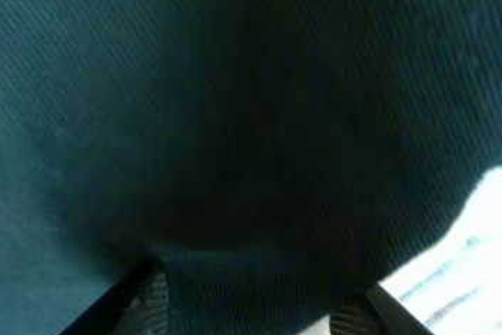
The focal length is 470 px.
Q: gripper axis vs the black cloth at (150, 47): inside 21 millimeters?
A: Nope
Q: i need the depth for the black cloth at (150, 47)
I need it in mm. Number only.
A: 80
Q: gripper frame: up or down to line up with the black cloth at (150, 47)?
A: up
